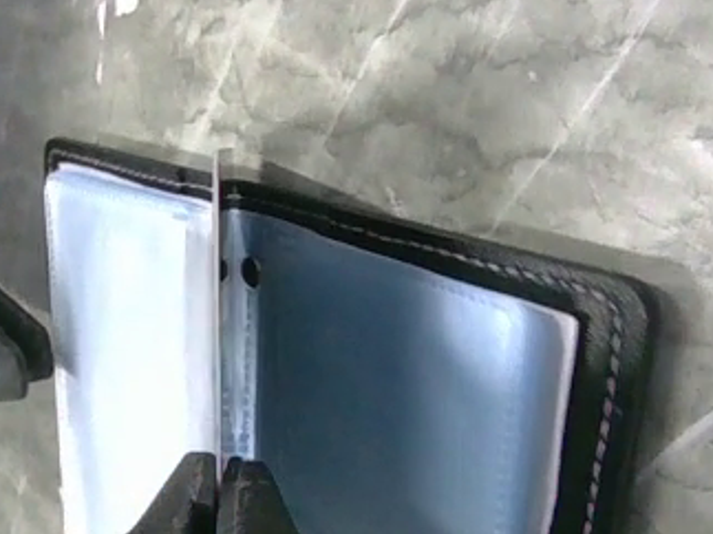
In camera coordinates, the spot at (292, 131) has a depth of 169 mm.
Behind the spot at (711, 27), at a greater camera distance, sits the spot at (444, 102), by 30 mm.
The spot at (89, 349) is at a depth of 216 mm.
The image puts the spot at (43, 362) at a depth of 221 mm.
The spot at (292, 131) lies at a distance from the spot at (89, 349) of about 81 mm.
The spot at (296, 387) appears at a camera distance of 165 mm.
